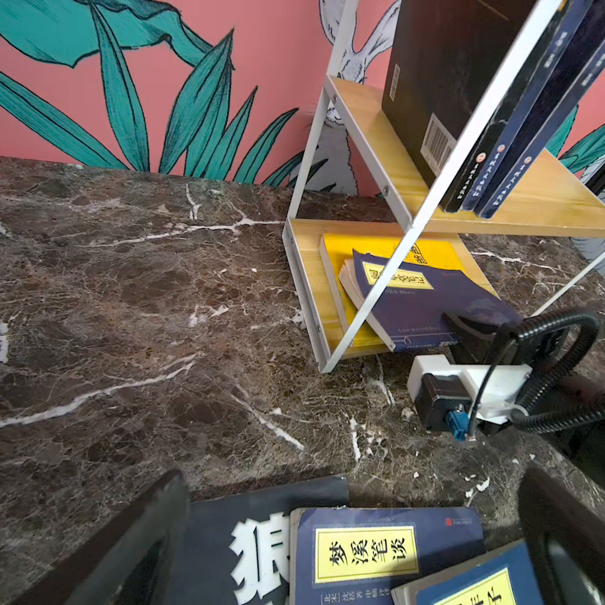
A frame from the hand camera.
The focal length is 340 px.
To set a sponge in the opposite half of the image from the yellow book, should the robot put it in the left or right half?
Left.
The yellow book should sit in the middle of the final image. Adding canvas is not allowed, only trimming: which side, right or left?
Left.
